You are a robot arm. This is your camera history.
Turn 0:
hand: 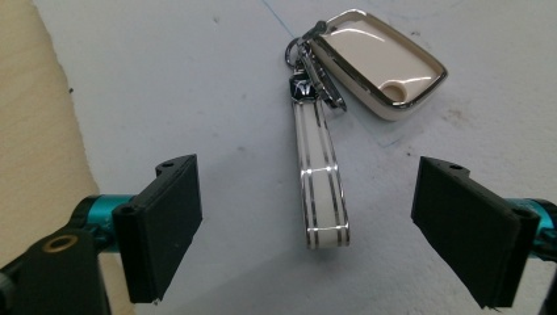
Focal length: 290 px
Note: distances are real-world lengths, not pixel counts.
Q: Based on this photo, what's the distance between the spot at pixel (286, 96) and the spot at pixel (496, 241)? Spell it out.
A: Five inches
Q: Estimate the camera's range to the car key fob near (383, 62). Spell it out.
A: Six inches
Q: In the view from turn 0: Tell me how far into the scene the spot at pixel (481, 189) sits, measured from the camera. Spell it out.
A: Three inches
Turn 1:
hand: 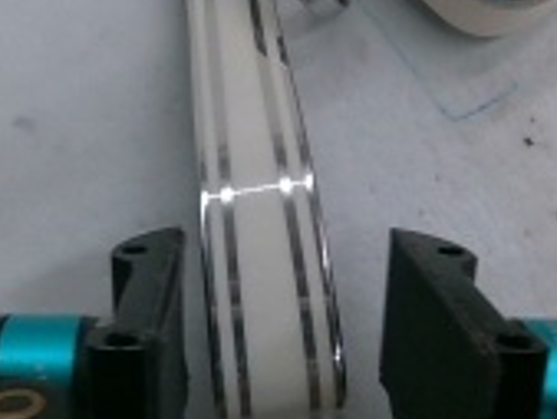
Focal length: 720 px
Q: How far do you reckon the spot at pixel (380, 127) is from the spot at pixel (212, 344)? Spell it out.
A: Two inches
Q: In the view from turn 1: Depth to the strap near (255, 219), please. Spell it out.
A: Four inches
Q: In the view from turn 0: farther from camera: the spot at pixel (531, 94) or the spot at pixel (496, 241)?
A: The spot at pixel (531, 94)
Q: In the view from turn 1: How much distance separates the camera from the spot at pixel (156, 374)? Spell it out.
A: Three inches
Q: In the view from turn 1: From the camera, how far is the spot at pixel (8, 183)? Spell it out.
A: Five inches
